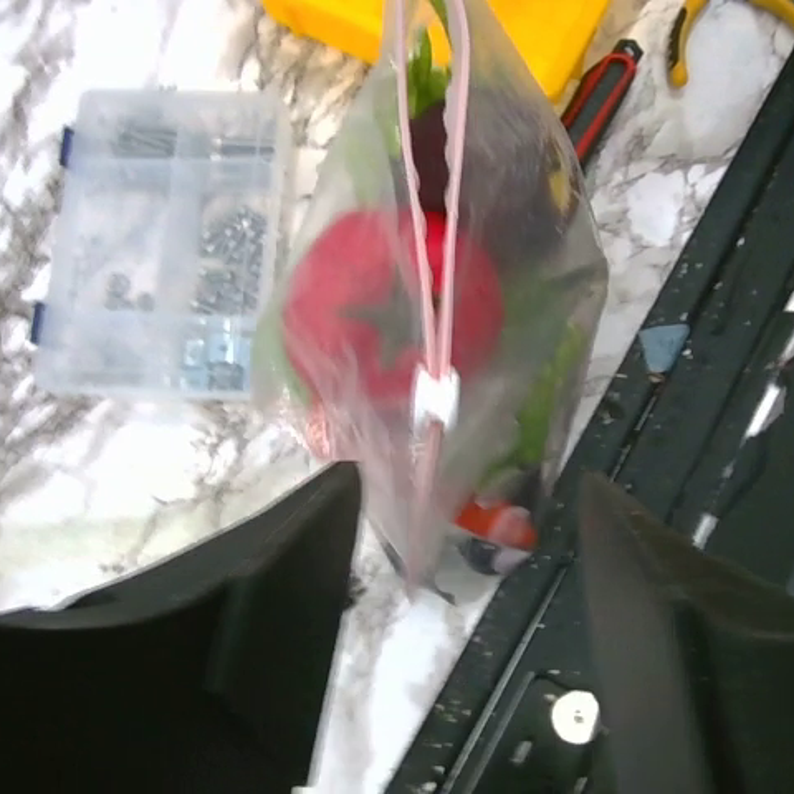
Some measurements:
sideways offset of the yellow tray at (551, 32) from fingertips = Right: 4.7 cm
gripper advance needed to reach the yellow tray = 39.8 cm
